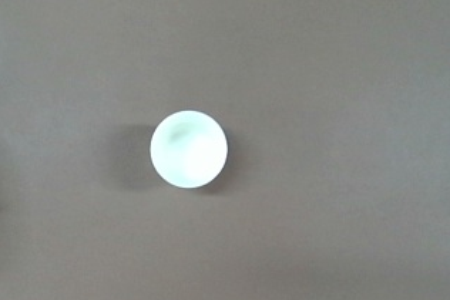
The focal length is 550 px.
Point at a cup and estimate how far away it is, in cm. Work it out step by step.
Pixel: (190, 147)
Edges: (189, 110), (189, 188)
Size in the image = 188 - 110 = 78 px
Real size ≈ 7.9 cm
Depth = focal length * real size / size in the image = 550 * 7.9 / 78 = 55.7 cm
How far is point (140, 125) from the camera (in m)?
0.637
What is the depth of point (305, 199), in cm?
64.5
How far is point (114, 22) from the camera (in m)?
0.626
